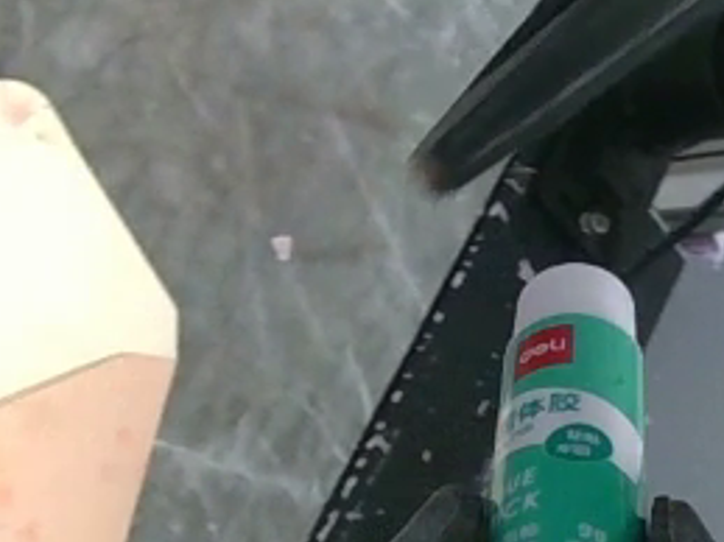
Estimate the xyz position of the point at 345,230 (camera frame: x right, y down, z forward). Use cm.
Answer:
(-0.4, -1.6, 50.0)

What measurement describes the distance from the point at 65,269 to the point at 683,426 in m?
0.344

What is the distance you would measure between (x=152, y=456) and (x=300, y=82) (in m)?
0.154

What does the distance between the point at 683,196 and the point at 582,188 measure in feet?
0.294

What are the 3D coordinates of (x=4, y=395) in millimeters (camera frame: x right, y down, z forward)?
(-110, 40, 411)

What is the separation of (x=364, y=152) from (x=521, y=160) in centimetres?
9.2

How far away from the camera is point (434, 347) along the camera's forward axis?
52.5 cm

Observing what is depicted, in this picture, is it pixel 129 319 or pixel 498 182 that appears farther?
pixel 498 182

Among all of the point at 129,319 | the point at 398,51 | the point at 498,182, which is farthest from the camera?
the point at 498,182

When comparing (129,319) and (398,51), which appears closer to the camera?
(129,319)

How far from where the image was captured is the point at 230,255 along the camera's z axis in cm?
46.7

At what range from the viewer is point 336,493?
49.0 cm

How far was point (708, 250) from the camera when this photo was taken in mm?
642

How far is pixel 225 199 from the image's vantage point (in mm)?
467

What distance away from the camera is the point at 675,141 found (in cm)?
59.0

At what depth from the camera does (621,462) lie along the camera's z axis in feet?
0.460

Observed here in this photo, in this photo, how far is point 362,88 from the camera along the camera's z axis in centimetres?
51.0

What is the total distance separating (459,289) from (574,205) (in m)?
0.078

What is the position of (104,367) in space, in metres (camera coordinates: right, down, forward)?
(-0.084, 0.033, 0.432)

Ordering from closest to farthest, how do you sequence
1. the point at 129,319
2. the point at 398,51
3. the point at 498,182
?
the point at 129,319 → the point at 398,51 → the point at 498,182

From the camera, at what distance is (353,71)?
507mm

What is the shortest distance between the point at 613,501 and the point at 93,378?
319 millimetres
